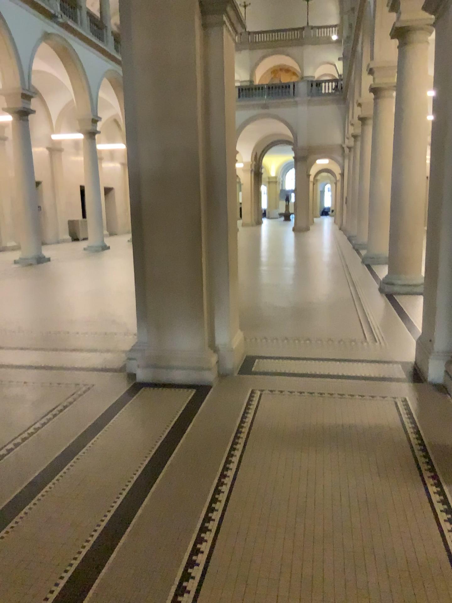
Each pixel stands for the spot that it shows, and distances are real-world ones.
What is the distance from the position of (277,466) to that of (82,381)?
84.6 inches

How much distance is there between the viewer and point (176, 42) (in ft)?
13.3

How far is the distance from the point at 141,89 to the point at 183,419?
8.65ft

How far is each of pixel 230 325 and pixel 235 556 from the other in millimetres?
2619

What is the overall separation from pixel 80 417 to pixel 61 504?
1112 mm

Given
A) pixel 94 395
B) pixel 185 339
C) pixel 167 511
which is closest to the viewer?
pixel 167 511

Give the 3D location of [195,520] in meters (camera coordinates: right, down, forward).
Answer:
(-0.14, 1.10, 2.46)

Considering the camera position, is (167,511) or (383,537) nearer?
(383,537)

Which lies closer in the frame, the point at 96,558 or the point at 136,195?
the point at 96,558

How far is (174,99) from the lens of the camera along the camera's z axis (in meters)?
4.09

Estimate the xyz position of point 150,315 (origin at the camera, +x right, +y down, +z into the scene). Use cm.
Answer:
(-65, 18, 441)

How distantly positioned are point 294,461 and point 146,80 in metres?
3.11

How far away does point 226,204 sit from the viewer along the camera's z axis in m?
4.52

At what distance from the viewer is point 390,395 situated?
13.0ft

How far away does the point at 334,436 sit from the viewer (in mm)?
3303

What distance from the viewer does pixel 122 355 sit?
4895 millimetres

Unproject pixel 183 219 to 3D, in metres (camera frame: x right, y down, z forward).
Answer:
(-0.35, -0.64, 4.23)

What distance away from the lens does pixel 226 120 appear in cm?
447

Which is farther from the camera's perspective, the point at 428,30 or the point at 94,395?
the point at 428,30

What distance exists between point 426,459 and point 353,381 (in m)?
1.35

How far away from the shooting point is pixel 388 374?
4.38 metres

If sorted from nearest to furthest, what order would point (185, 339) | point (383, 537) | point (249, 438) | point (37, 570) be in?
point (37, 570), point (383, 537), point (249, 438), point (185, 339)

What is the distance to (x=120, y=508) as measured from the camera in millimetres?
2564
